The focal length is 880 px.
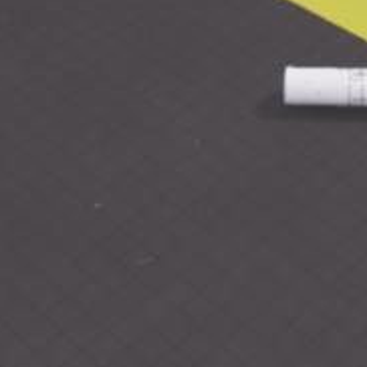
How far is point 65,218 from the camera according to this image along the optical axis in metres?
0.406

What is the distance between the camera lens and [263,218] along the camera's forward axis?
394mm

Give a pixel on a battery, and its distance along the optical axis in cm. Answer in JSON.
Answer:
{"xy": [349, 87], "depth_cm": 43.0}

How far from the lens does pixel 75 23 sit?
1.682ft

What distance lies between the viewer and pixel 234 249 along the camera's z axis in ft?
1.257

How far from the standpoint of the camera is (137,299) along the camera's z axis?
1.212ft

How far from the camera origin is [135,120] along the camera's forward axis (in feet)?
1.474

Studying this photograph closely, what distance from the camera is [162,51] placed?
0.488 m
